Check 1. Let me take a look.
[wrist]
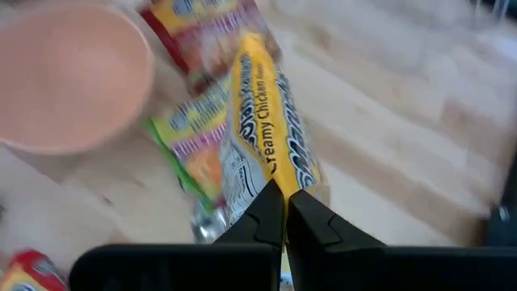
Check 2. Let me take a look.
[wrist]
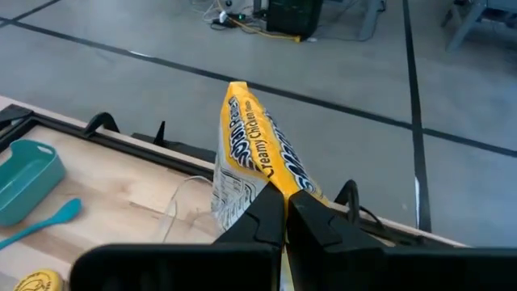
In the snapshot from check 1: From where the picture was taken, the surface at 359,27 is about 0.368 metres away.
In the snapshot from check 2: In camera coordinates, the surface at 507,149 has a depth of 1.899 metres.
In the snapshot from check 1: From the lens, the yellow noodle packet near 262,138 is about 0.113 metres away.
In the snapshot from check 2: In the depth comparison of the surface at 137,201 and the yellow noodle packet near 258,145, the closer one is the yellow noodle packet near 258,145.
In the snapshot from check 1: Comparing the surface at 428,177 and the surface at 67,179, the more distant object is the surface at 428,177.
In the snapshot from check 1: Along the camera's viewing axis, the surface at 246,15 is 0.293 metres out.
